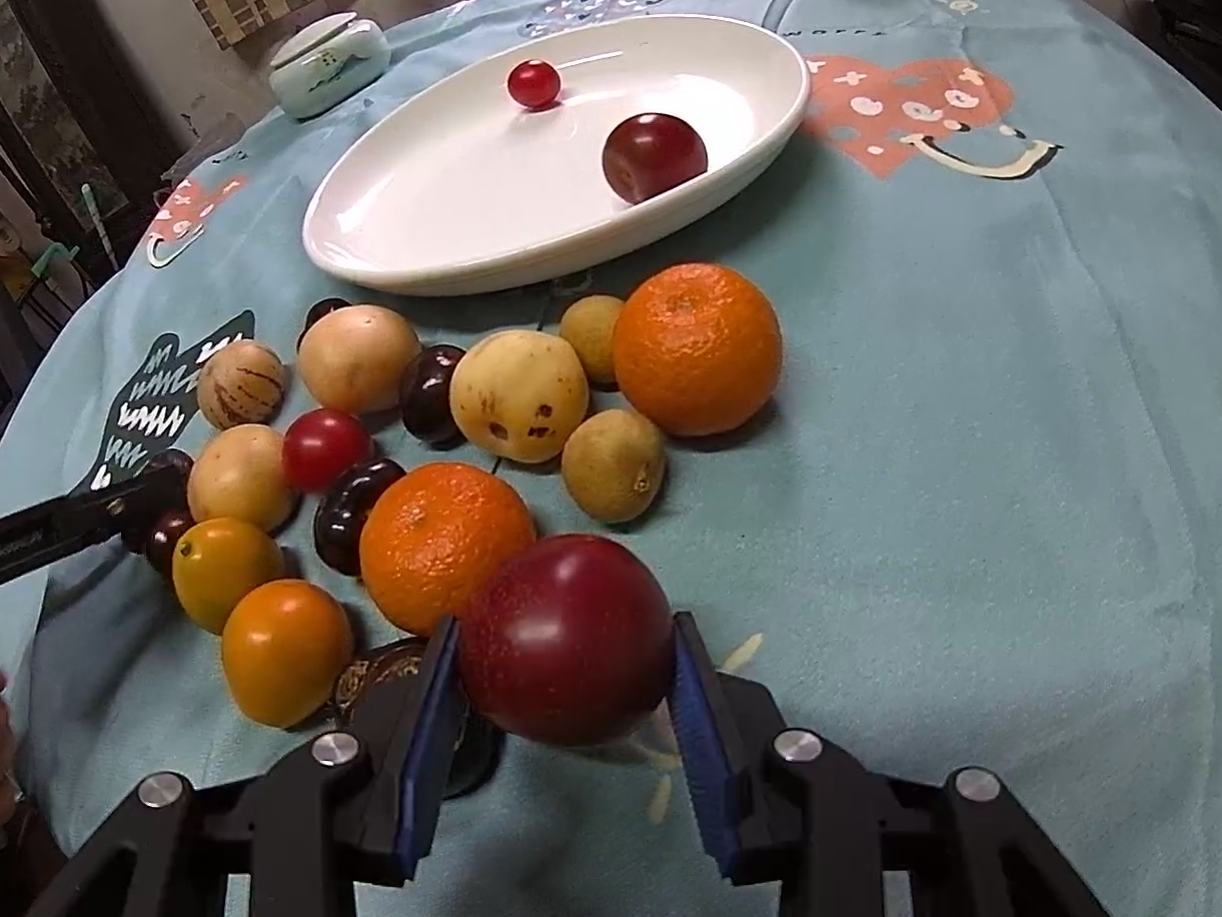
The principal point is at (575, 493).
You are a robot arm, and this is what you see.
**Question:** Where in 3D space is the dark red plum, relative to the camera? Use the camera axes x right, y down, z forward and give the answer in cm.
**Answer:** (0.0, 3.1, 9.6)

